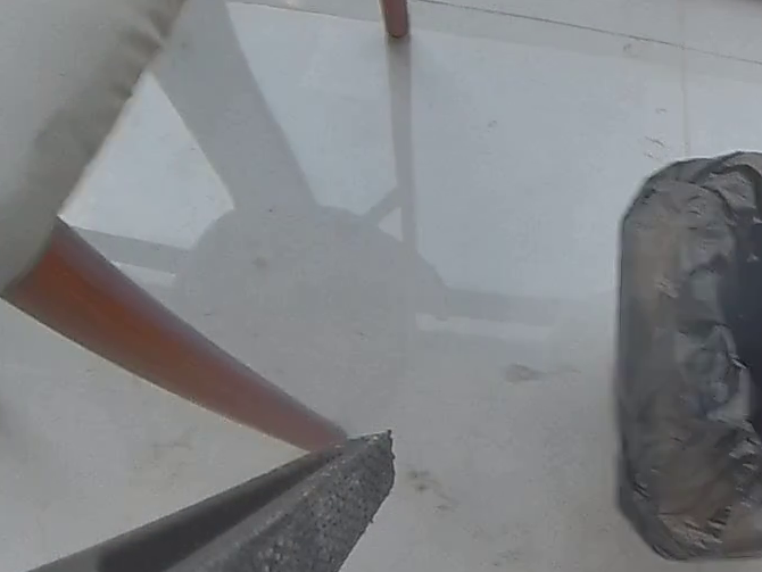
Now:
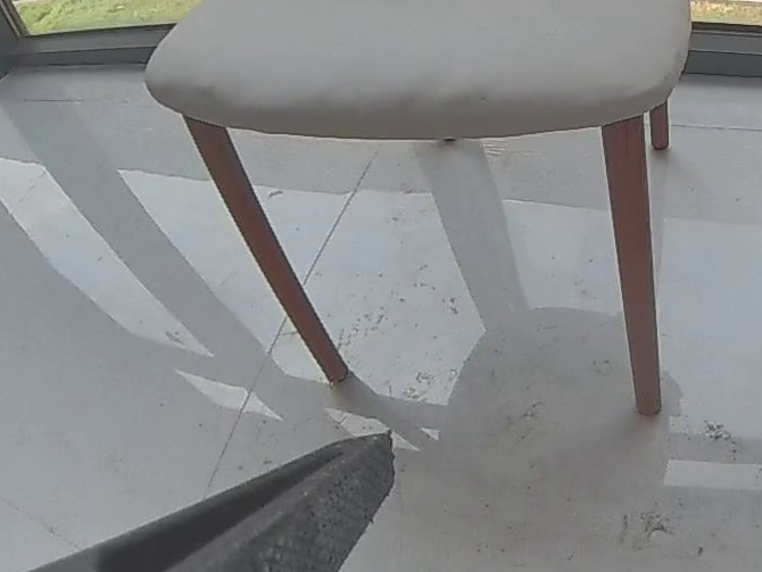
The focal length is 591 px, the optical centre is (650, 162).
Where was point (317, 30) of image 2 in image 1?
out of view
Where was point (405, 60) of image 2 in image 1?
out of view
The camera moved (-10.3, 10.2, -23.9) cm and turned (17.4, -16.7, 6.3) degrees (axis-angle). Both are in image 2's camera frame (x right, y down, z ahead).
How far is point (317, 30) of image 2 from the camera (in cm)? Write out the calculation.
Match in image 1: out of view, so can't triangulate
Estimated depth ~ 35.4 cm
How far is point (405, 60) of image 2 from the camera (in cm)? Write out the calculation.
Match in image 1: out of view, so can't triangulate
Estimated depth ~ 32.9 cm
